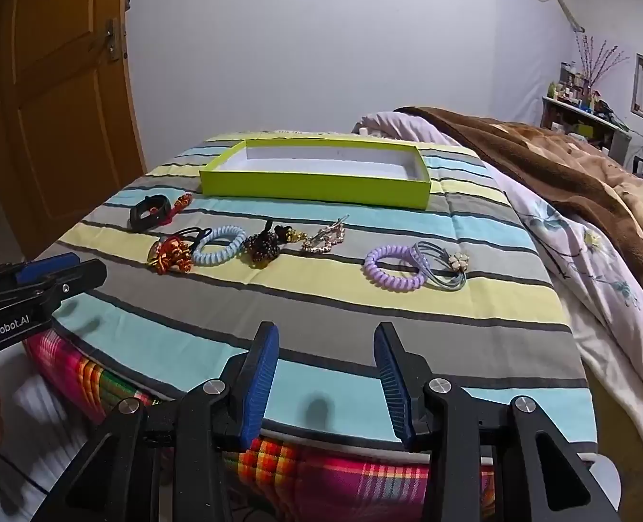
In this picture, how far from the camera is the rhinestone clip at <324, 236>? A rough figure will do.
=> ~0.27 metres
I'd like the distance from the camera to the pink round tag at <156, 251>. A rough figure will do.
=> ~0.24 metres
does the spot at <373, 228> exceed 0.51 metres in distance from the camera
Write 1 for yes and 0 for no.
=> 0
Which of the striped cloth at <469, 318> and the shallow lime-green box at <315, 187> is at the front, depth-wise?
=> The striped cloth
Compute the depth of the spot at <211, 224> in camera coordinates. A rough figure will do.
=> ~0.30 metres
